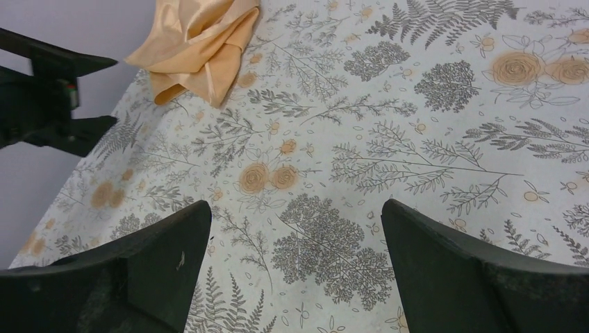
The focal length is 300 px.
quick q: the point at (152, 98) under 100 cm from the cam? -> yes
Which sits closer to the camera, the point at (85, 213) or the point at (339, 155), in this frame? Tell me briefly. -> The point at (339, 155), I think.
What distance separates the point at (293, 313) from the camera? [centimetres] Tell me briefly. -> About 27.3 cm.
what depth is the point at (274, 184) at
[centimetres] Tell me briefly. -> 34.0 cm, roughly.
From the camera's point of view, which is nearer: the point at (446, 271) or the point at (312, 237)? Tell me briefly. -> Looks like the point at (446, 271).
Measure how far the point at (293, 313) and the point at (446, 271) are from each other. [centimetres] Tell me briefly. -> My estimate is 21.9 cm.
